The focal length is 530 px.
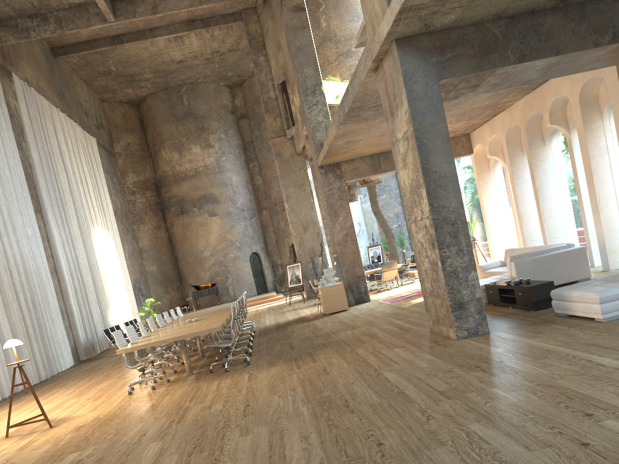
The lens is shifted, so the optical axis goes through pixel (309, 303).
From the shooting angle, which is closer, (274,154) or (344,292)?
(344,292)

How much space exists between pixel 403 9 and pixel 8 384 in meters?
10.3

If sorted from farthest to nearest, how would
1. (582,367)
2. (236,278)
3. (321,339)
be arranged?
1. (236,278)
2. (321,339)
3. (582,367)

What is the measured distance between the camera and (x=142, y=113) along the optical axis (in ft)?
91.4

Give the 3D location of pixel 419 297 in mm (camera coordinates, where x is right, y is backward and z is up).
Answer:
(2647, -12815, 151)

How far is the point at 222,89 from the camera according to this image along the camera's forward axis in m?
27.9

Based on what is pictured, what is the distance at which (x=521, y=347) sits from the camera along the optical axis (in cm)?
575

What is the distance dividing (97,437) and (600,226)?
9261 millimetres

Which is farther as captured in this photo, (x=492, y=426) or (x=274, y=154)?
(x=274, y=154)

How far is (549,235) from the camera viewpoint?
11.9 m

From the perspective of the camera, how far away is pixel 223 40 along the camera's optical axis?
75.1 ft

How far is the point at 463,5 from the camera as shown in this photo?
19.7 feet

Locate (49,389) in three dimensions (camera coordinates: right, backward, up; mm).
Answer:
(-5565, -11386, -1835)

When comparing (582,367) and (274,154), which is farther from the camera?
(274,154)

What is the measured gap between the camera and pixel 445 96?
24.6 ft

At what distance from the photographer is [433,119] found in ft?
21.9

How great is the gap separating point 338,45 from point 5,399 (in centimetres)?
1376

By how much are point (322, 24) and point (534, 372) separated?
50.7 ft

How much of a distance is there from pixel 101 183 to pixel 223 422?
19.5 meters

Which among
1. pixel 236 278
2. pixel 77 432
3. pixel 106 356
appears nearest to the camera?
pixel 77 432

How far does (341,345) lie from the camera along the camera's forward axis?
8521mm

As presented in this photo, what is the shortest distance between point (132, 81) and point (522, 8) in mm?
22528

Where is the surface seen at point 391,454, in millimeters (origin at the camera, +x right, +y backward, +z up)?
(560, -3634, -1028)
